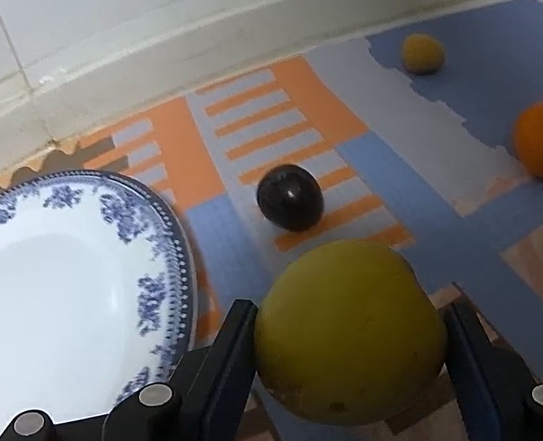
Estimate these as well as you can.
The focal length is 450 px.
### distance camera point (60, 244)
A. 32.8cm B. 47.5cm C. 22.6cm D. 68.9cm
C

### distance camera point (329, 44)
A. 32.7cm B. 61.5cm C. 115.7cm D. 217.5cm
A

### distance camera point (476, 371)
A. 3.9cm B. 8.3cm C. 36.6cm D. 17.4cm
B

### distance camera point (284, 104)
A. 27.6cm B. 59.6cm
A

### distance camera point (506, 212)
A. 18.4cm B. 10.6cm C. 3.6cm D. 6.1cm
A

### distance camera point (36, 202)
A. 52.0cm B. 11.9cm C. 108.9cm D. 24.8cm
D

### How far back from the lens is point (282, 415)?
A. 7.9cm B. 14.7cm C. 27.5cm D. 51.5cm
B

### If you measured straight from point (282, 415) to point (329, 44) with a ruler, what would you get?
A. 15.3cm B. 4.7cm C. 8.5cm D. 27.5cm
D

